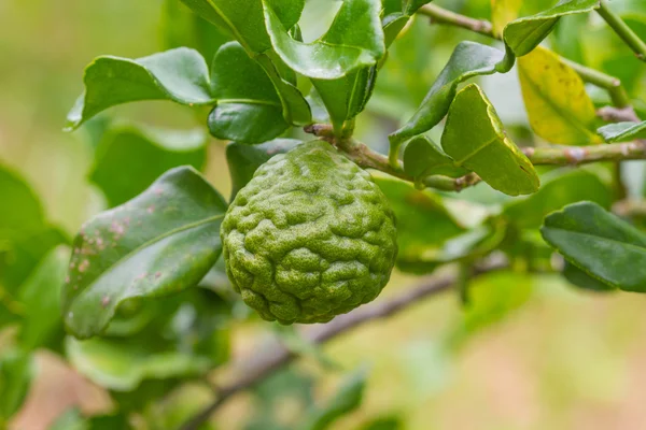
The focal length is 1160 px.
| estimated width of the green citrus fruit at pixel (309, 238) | 5.3 centimetres |
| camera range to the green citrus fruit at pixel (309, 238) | 34.2 centimetres |
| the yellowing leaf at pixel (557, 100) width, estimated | 2.2 centimetres |
